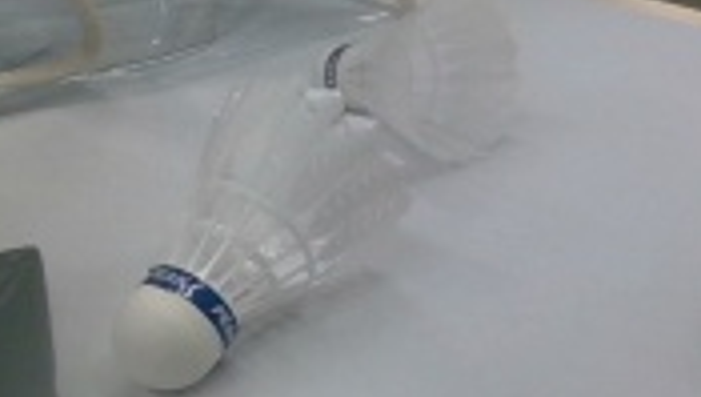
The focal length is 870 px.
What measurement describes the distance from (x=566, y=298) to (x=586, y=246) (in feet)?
0.099

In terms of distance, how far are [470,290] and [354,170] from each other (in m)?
0.052

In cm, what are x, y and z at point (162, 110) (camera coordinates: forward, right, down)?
(35.3, -7.5, -3.5)

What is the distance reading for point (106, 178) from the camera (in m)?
0.302

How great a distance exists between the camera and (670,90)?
1.246 feet

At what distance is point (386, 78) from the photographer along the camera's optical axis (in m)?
0.322

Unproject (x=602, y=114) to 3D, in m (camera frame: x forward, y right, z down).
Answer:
(0.356, 0.104, -0.035)

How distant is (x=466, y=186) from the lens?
299mm

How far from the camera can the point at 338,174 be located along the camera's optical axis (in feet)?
0.721

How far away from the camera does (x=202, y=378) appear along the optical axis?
8.30 inches

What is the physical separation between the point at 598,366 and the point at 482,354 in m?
0.029

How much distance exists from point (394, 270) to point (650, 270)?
76mm

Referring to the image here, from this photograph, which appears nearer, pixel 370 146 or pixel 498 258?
pixel 370 146

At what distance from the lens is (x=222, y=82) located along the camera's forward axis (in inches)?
14.94

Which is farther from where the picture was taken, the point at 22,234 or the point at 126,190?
the point at 126,190

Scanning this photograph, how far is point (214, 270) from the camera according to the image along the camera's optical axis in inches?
8.09

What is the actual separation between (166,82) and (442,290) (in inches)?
7.32

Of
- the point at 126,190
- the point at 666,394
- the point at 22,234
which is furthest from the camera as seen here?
the point at 126,190

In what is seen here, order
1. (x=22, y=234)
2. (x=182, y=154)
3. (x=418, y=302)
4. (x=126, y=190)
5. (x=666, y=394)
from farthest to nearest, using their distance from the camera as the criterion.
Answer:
1. (x=182, y=154)
2. (x=126, y=190)
3. (x=22, y=234)
4. (x=418, y=302)
5. (x=666, y=394)

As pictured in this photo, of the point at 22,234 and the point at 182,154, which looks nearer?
the point at 22,234

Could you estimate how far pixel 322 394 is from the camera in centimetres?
20.6

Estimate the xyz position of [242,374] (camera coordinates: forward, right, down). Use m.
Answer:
(0.212, -0.026, 0.043)

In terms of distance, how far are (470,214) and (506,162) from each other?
1.66 inches
